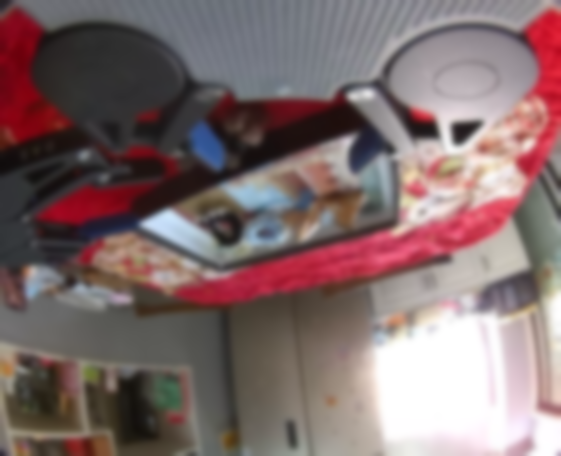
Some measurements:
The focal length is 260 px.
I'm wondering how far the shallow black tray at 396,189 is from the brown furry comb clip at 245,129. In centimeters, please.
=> 19cm
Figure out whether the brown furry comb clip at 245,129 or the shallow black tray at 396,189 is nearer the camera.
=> the brown furry comb clip
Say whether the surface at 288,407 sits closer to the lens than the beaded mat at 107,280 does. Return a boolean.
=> false
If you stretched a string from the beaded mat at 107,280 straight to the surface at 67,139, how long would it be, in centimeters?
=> 64cm
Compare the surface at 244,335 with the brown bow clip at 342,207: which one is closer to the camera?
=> the brown bow clip at 342,207
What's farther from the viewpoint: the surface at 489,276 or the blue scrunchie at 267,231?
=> the surface at 489,276
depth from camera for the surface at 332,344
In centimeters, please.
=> 137cm
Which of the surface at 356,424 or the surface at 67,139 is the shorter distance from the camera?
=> the surface at 67,139
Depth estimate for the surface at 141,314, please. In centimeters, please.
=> 95cm
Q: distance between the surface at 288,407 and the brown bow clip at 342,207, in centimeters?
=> 145cm
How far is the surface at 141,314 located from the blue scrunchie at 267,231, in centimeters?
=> 90cm
